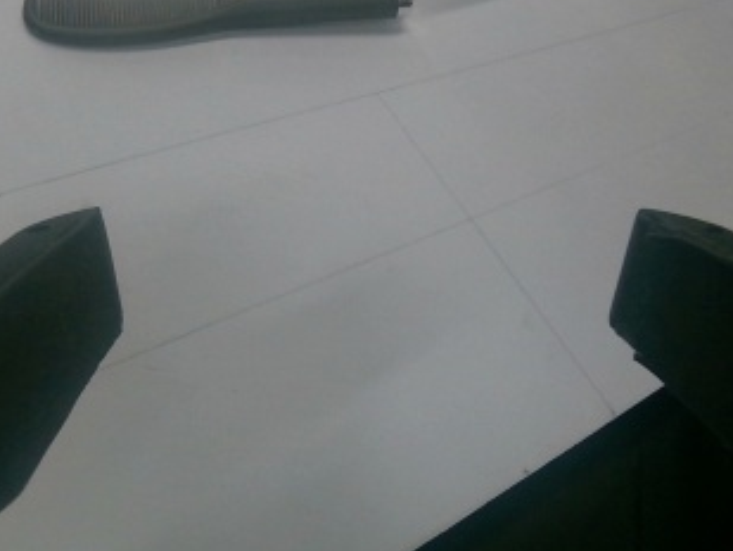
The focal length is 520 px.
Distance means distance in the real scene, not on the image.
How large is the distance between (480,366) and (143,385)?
134mm

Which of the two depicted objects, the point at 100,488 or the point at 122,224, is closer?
the point at 100,488

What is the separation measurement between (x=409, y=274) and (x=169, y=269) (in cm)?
10.4

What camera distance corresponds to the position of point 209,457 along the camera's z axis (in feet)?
0.586

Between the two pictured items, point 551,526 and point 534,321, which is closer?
point 551,526

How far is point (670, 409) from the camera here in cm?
23.3

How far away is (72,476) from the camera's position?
0.545ft

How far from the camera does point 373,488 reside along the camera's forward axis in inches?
7.32

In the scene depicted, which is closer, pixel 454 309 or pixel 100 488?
pixel 100 488

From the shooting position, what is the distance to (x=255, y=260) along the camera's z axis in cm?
22.1

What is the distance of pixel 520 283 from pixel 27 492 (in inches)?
8.35

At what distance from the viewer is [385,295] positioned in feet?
0.742

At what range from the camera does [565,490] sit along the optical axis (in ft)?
0.668

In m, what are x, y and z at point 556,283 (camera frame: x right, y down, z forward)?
(0.089, 0.004, 0.249)

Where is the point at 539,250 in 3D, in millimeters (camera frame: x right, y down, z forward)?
(84, -12, 257)

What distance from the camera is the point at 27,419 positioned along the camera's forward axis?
65mm

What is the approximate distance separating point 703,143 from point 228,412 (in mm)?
317
